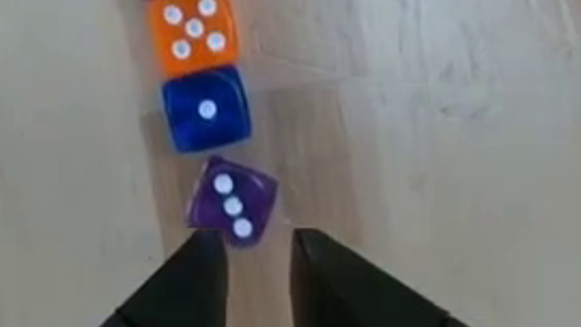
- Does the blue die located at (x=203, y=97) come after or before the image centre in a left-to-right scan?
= before
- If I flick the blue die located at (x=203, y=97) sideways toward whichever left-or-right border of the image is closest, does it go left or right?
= left
